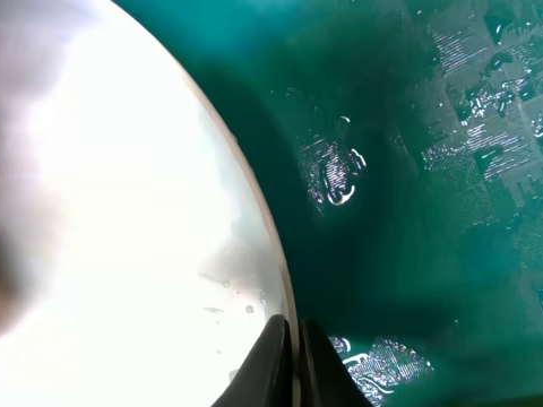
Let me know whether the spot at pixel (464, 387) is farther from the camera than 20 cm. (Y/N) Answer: N.
